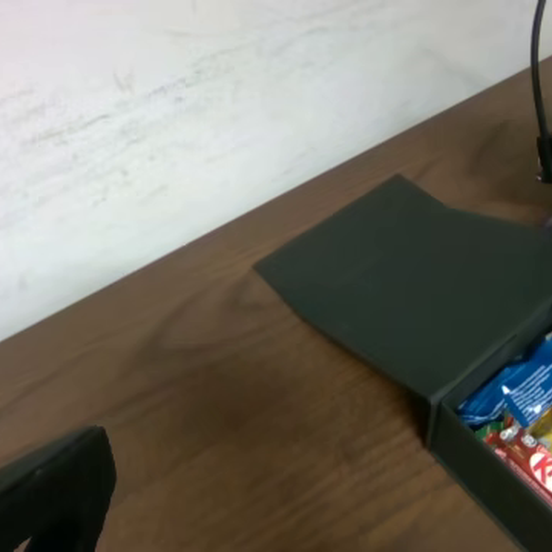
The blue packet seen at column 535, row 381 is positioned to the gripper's right.
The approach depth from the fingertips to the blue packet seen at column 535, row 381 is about 21.4 centimeters.
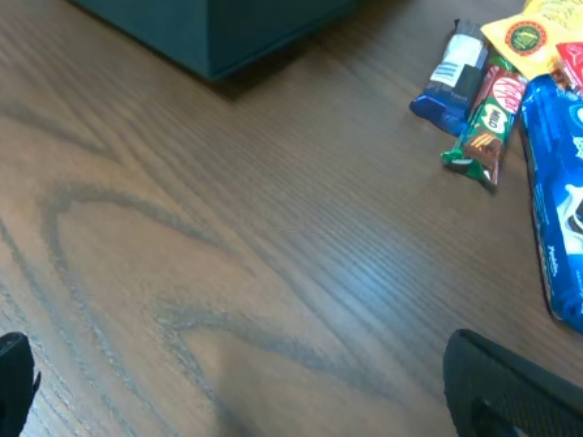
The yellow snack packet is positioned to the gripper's right.
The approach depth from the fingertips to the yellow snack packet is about 29.8 centimeters.
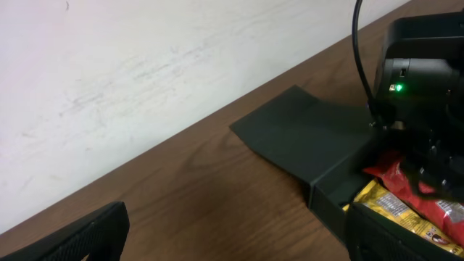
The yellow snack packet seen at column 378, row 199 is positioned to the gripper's right.
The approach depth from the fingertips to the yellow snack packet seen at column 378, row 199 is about 19.6 centimeters.
